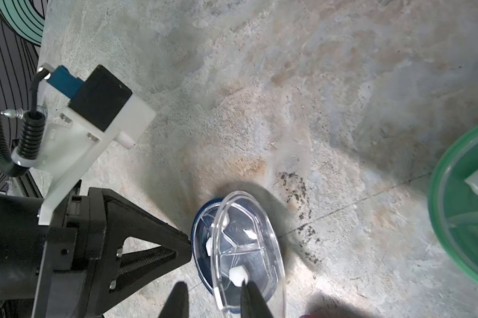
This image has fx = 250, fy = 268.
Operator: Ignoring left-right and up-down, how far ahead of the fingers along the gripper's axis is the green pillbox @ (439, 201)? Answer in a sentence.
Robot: Projected onto the approach axis, the distance from the fingertips to the green pillbox @ (439, 201) comes to 29 mm.
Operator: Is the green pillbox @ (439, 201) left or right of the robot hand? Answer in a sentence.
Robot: In this image, the green pillbox @ (439, 201) sits on the gripper's right.
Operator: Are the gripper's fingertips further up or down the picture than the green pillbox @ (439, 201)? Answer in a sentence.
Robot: The gripper's fingertips are further down in the picture.
